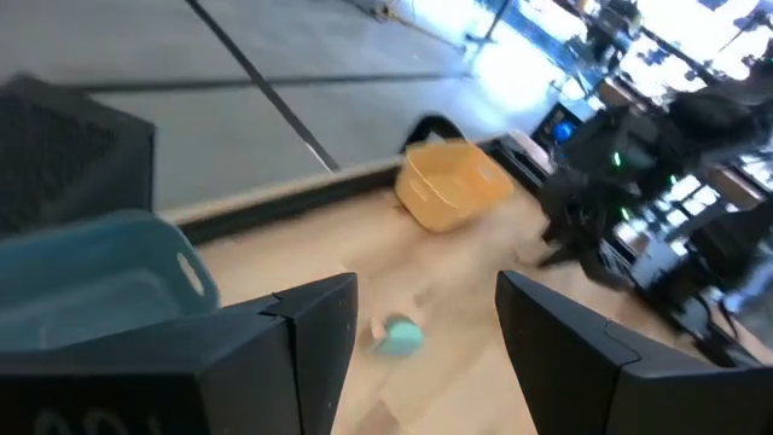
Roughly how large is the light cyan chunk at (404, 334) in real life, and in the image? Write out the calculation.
True span ≈ 3.3 cm
Endpoints: (395, 355), (410, 322)
Apparent span = √((410 − 395)² + (355 − 322)²) = 36 px
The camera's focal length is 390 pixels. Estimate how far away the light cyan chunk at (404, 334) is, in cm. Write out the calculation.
Depth = focal length × true span / apparent span = 390 × 3.3 / 36 = 35.8 cm
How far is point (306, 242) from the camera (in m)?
0.401
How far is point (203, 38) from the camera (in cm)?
208.5
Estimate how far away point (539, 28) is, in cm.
408.7
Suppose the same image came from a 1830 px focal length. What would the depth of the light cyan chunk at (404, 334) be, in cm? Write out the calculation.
Depth = focal length × true span / apparent span = 1830 × 3.3 / 36 = 167.8 cm
